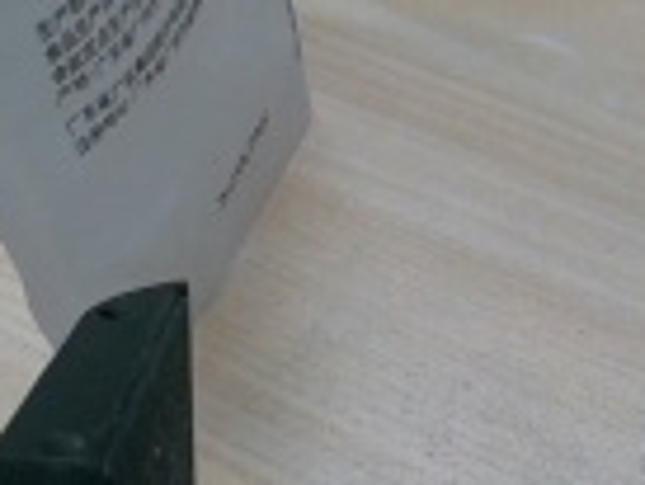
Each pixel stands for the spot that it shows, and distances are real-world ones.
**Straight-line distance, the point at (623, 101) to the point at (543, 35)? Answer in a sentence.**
The segment joining the point at (623, 101) and the point at (543, 35) has a length of 2.3 centimetres.

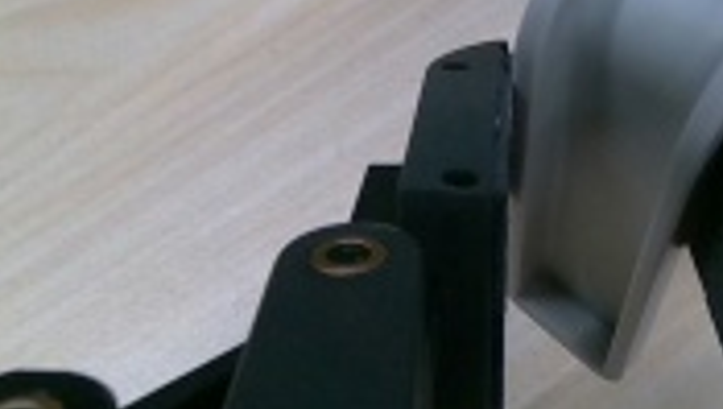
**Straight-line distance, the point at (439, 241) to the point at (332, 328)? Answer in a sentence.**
The segment joining the point at (439, 241) and the point at (332, 328) has a length of 1.6 centimetres.

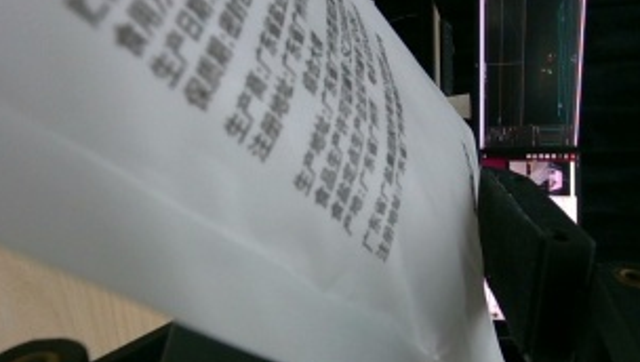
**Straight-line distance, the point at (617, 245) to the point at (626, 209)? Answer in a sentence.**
The segment joining the point at (617, 245) and the point at (626, 209) has a length of 25.1 centimetres.

